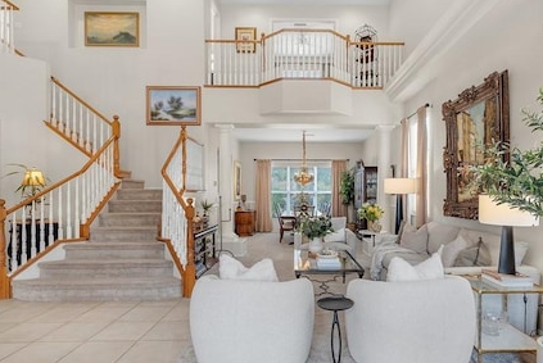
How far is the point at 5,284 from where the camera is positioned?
4.60 metres

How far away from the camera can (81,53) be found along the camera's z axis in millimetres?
7466

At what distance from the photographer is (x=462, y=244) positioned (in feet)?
12.4

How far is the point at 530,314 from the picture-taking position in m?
2.82

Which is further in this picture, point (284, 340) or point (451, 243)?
point (451, 243)

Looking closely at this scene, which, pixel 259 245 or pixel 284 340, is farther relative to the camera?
pixel 259 245

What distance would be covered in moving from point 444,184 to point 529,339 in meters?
2.78

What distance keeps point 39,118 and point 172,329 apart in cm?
471

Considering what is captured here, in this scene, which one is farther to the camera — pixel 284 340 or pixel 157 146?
pixel 157 146

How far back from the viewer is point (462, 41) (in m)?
4.08

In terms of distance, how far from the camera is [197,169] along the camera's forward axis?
6.58 meters

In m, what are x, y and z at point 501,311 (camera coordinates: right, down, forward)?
(1.97, 1.11, 2.89)

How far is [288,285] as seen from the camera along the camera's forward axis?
7.39ft

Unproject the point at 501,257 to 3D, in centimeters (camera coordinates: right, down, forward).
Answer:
(184, 61, 270)

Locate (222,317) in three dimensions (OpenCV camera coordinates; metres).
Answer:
(-0.29, 0.84, 2.25)

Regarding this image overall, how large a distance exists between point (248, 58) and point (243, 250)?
150 inches

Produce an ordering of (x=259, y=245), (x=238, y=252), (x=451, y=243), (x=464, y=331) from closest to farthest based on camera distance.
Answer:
(x=464, y=331), (x=451, y=243), (x=238, y=252), (x=259, y=245)

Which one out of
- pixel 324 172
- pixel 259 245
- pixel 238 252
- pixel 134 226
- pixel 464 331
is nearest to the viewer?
pixel 464 331

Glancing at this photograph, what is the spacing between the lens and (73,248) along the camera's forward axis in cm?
500

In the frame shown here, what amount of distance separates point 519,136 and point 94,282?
16.5 feet

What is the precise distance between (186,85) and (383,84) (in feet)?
12.6

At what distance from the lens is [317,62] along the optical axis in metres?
7.60

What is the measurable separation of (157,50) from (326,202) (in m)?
6.70
